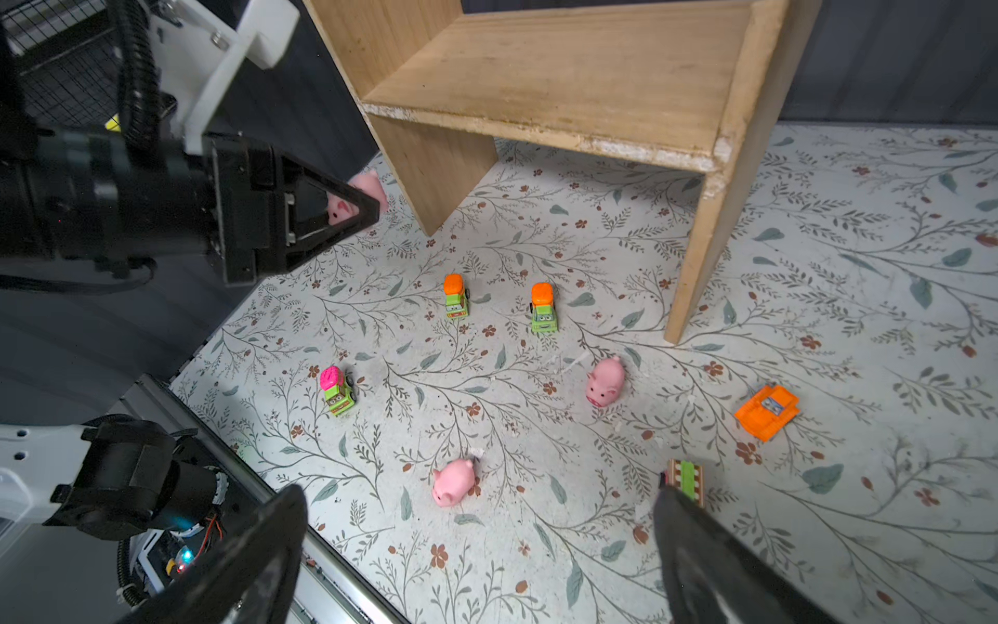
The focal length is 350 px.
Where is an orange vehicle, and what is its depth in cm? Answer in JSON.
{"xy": [766, 411], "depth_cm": 29.6}
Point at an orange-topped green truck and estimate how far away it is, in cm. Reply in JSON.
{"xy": [456, 296], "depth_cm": 45.5}
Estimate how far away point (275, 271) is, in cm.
19.8
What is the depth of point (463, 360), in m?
0.435
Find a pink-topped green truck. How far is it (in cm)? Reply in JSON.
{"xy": [338, 390], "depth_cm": 42.6}
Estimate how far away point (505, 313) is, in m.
0.455
